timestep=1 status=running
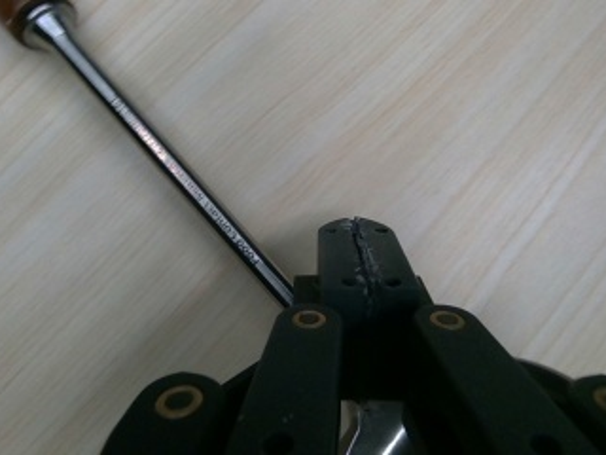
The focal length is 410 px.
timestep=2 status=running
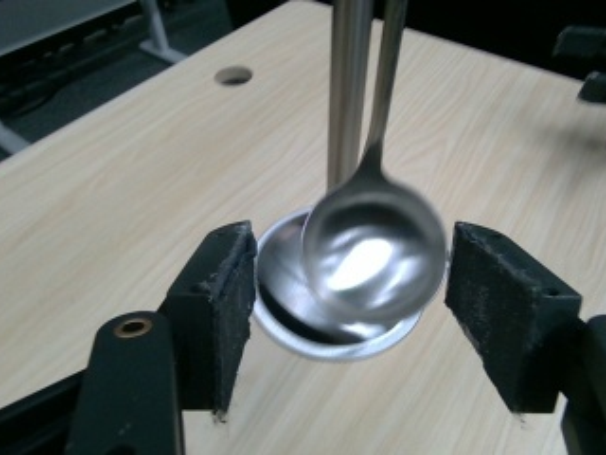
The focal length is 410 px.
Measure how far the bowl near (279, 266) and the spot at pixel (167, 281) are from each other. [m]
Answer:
0.092 metres
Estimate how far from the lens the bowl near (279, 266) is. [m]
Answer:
0.341 metres
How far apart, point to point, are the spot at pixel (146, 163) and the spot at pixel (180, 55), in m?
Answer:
1.626 metres
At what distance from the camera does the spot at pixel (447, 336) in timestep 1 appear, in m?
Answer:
0.067 metres
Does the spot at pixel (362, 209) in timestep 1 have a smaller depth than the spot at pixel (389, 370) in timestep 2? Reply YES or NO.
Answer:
YES
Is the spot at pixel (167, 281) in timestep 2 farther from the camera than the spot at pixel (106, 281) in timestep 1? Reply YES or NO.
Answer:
YES
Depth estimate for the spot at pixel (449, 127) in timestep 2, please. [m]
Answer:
0.462 metres
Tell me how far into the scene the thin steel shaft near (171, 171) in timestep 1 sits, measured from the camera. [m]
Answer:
0.113 metres
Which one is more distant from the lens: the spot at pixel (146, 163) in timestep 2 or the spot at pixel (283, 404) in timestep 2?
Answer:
The spot at pixel (146, 163) in timestep 2
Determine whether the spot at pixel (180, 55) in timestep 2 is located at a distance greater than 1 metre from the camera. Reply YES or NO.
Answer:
YES
